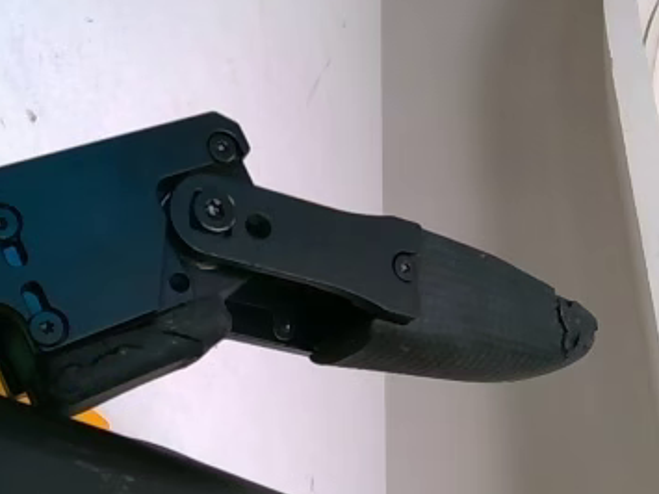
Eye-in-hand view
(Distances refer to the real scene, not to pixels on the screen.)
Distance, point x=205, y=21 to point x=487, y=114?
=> roughly 581 mm
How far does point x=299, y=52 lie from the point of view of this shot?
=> roughly 646 mm
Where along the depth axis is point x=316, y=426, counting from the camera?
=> roughly 560 mm
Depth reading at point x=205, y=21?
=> roughly 464 mm
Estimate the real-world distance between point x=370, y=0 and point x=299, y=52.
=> roughly 342 mm
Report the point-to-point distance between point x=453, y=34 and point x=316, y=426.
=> roughly 639 mm
